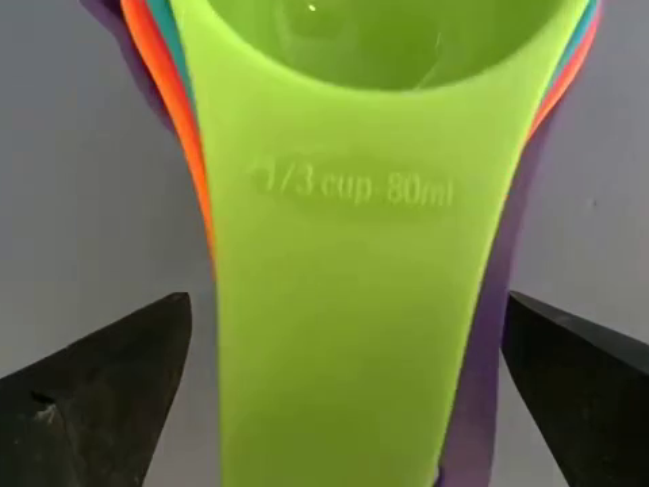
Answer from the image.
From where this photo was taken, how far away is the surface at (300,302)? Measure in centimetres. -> 7.5
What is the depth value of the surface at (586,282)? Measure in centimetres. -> 13.1
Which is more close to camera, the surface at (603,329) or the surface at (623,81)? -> surface at (603,329)
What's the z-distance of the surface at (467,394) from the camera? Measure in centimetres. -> 12.5
